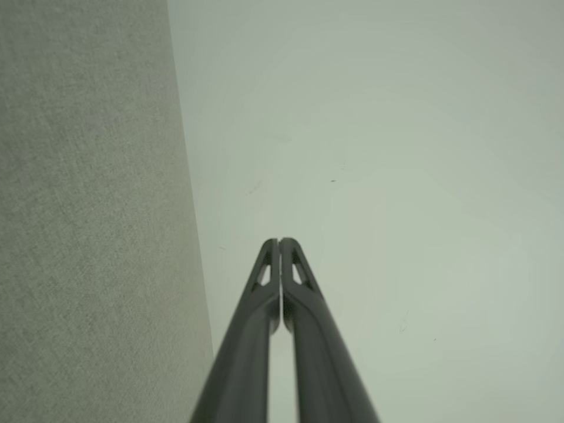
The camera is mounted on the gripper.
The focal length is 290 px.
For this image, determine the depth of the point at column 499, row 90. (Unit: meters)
0.420
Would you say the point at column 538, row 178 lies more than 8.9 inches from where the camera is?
Yes
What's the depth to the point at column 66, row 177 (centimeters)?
15.0
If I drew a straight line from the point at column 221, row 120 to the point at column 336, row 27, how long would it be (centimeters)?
23.4
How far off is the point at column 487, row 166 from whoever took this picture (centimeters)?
46.8
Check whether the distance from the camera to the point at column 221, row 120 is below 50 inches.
Yes
